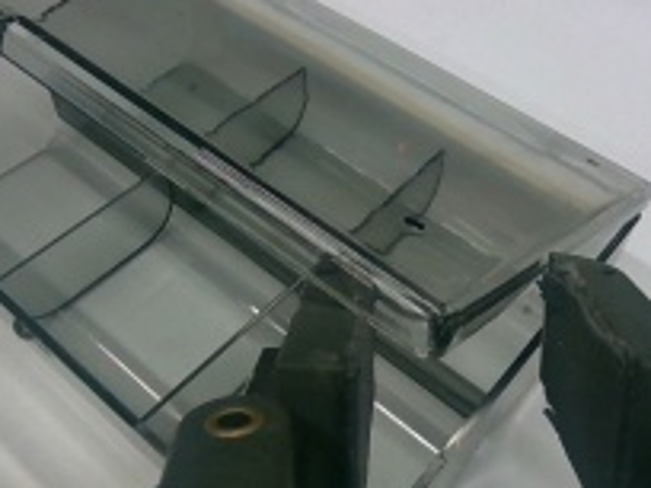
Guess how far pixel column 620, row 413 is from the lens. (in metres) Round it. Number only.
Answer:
0.07
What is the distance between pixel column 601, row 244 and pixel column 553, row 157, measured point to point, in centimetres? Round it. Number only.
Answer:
3
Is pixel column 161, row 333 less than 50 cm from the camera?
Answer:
Yes
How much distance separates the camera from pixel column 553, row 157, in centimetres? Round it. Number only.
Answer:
19
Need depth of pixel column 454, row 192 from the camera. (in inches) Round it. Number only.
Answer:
9
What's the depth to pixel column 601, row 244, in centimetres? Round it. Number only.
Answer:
17
